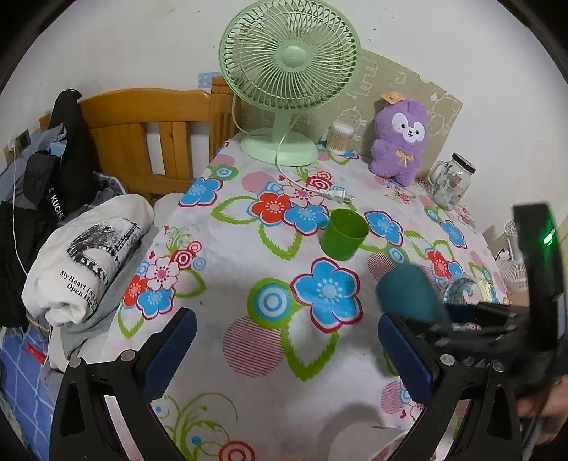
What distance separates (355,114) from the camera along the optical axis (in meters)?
0.451

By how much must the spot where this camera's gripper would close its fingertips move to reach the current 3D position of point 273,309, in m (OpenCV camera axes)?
(-0.013, 0.027, 0.084)

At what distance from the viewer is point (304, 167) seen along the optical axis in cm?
41.5

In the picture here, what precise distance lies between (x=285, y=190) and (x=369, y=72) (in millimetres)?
374

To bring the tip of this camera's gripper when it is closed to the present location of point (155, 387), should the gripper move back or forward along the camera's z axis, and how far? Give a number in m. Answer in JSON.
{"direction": "back", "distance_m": 0.071}

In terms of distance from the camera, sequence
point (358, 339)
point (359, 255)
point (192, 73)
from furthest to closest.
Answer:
point (192, 73) > point (359, 255) > point (358, 339)

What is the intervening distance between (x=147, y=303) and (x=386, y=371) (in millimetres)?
258

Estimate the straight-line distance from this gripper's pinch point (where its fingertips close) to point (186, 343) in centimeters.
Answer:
6.3

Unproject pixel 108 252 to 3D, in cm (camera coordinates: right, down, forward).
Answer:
(-32.5, 0.9, 30.1)

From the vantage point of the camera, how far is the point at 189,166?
57.0cm

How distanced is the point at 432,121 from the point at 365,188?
1.038ft

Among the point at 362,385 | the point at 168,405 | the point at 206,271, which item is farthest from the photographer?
the point at 206,271

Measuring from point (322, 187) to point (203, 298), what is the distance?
275 millimetres

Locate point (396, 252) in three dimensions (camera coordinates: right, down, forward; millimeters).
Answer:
(168, 7, 304)

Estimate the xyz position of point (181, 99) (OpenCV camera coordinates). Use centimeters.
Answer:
(-25.8, -36.7, 40.3)

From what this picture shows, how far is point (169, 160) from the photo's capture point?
54.7cm

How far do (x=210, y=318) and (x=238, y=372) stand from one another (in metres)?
0.059

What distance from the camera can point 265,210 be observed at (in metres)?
0.308

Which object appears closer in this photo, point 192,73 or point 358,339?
point 358,339

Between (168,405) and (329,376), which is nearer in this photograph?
(168,405)

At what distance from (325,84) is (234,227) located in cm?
25.8

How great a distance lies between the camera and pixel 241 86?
26.8 centimetres

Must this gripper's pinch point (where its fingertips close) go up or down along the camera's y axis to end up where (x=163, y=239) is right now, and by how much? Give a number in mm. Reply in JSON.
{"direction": "up", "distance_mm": 45}

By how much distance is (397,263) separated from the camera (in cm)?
28.9

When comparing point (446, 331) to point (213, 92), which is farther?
point (213, 92)

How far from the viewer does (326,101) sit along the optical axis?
30.4 centimetres

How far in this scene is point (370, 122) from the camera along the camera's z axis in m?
0.460
